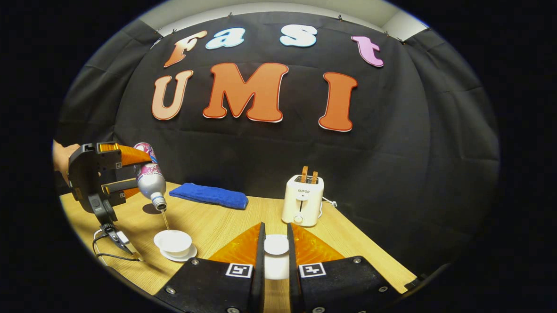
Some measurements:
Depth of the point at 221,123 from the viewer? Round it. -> 62 centimetres
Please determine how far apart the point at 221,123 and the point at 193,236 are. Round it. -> 52 centimetres
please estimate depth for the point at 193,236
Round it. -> 30 centimetres
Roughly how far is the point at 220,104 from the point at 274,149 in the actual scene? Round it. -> 34 centimetres
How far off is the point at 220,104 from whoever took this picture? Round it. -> 60 centimetres
